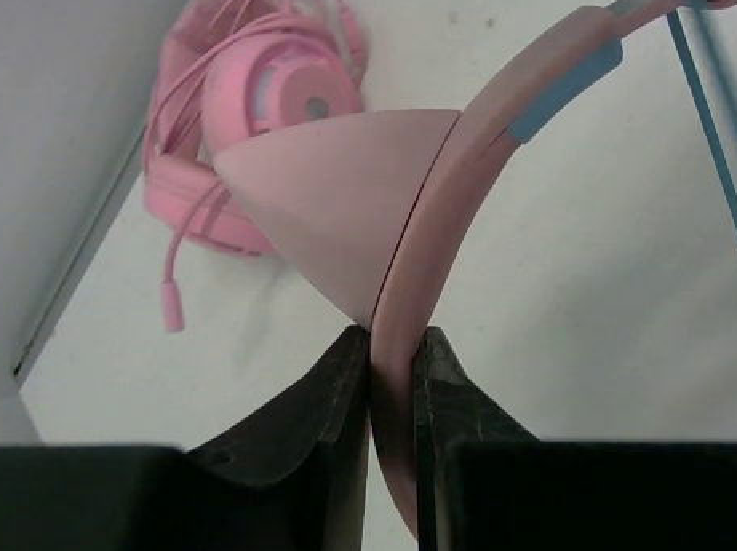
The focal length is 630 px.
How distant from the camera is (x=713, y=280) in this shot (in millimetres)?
295

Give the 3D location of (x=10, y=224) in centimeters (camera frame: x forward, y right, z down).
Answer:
(61.9, -34.1, -4.9)

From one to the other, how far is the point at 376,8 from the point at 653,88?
19.5cm

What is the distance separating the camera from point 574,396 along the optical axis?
335 mm

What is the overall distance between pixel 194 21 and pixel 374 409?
0.419m

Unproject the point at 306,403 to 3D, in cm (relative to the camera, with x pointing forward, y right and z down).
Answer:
(9.8, -0.9, 2.0)

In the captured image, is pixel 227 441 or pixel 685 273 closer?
pixel 227 441

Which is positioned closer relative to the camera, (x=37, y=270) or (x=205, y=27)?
(x=205, y=27)

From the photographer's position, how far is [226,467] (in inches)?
2.81

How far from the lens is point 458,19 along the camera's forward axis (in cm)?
38.2

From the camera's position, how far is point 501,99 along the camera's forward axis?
11.1cm

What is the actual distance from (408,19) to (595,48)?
0.323 meters

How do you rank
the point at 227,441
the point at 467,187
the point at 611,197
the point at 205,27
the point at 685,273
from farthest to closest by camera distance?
the point at 205,27, the point at 611,197, the point at 685,273, the point at 467,187, the point at 227,441

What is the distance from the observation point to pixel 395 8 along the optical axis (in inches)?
16.13

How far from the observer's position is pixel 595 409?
12.91 inches

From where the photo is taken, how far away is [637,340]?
0.316 m

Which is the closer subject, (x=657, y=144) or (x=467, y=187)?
(x=467, y=187)

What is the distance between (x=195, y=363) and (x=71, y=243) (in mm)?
243

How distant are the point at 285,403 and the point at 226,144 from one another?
281 millimetres

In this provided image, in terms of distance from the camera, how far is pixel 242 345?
485 millimetres

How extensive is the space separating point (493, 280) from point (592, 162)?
0.287ft

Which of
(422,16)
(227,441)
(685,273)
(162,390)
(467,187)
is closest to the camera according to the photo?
(227,441)

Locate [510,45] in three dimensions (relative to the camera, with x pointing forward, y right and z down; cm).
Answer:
(36.2, 8.4, -13.6)
